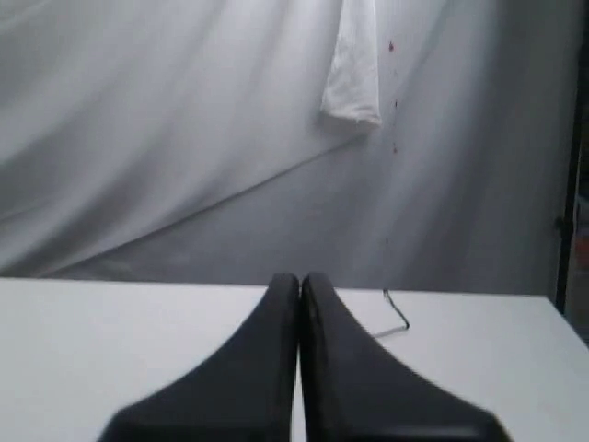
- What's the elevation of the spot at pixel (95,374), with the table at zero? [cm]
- 0.0cm.
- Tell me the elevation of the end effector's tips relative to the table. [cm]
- 26.0cm.
